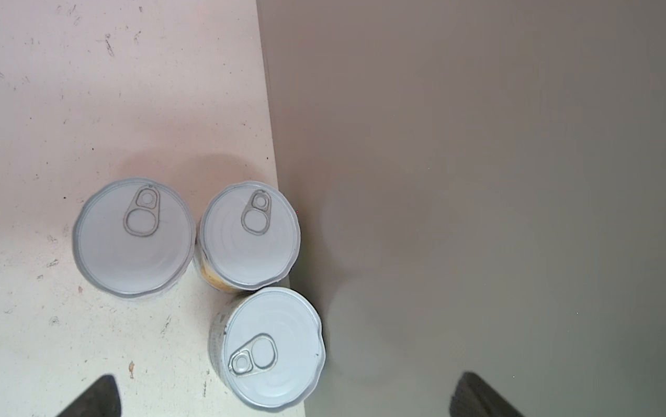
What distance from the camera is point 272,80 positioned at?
0.343 metres

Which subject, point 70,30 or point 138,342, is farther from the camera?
point 70,30

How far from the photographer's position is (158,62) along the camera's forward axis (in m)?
0.310

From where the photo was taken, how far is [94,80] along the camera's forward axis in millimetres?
280

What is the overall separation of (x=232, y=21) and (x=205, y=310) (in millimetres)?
277

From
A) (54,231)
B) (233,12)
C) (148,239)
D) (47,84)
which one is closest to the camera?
(148,239)

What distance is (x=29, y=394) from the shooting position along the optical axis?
0.213 m

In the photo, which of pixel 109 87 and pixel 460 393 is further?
pixel 109 87

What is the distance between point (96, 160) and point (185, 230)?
11.4 cm

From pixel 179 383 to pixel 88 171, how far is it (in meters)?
0.173

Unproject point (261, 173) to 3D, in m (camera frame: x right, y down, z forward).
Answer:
(-0.070, -0.032, 0.331)

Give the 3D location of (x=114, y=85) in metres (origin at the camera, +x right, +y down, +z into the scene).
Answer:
(-0.195, -0.103, 0.286)

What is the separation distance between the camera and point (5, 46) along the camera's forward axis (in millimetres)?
253

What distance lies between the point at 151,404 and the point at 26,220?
0.158m

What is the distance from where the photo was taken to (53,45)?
270 millimetres

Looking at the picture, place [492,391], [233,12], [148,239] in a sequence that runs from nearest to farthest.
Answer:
[492,391] < [148,239] < [233,12]

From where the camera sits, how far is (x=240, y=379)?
224mm

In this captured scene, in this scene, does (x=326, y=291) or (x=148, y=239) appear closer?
(x=148, y=239)

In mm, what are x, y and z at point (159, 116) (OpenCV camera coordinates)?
(-158, -79, 299)

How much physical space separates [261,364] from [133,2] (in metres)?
0.330

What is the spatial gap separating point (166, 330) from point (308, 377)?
11.5 centimetres

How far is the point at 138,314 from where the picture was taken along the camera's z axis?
0.254m

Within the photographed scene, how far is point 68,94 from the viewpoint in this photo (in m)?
0.267
